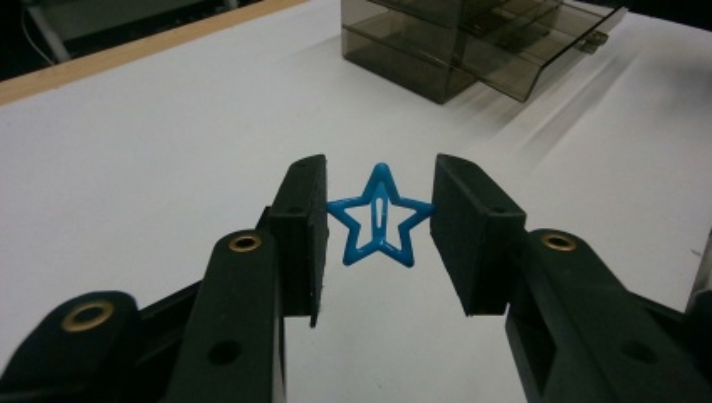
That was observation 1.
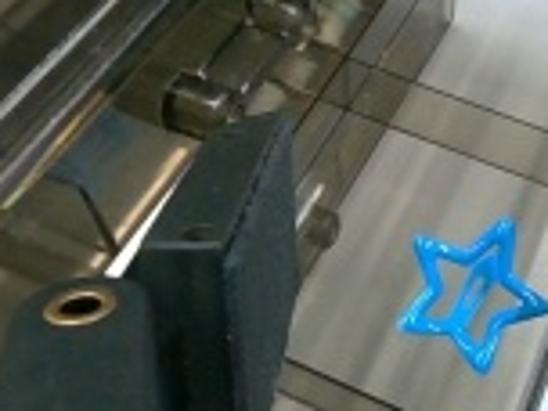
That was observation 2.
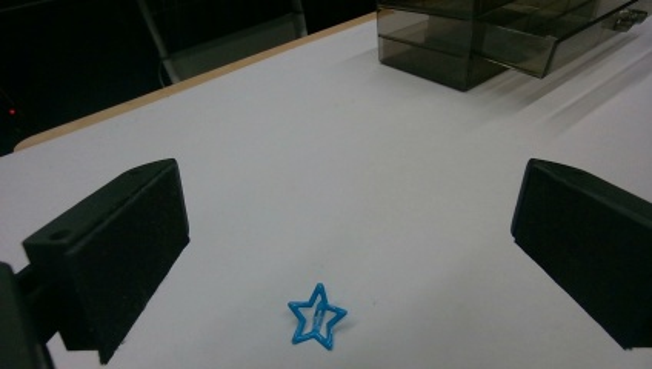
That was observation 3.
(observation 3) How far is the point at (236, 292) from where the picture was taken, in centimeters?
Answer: Estimated at 20.0 cm.
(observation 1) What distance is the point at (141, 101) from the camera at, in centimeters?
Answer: Approximately 35.0 cm.
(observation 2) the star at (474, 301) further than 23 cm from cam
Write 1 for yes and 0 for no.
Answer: 0
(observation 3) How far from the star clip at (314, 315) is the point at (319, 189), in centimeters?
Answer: Estimated: 10.5 cm.
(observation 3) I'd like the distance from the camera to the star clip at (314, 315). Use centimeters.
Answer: Around 17.9 cm.
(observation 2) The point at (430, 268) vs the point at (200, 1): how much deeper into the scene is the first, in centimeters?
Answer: About 3.6 cm further away.
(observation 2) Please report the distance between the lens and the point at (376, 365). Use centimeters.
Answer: It's about 19.6 cm away.
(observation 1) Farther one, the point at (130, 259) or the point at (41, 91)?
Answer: It's the point at (41, 91).
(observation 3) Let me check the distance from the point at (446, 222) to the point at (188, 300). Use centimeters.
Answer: About 16.8 cm apart.
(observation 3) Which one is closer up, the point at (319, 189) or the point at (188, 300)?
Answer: It's the point at (188, 300).
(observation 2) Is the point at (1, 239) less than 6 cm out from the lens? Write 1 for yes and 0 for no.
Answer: 0
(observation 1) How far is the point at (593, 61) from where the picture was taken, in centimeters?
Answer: It's roughly 41.0 cm from the lens.
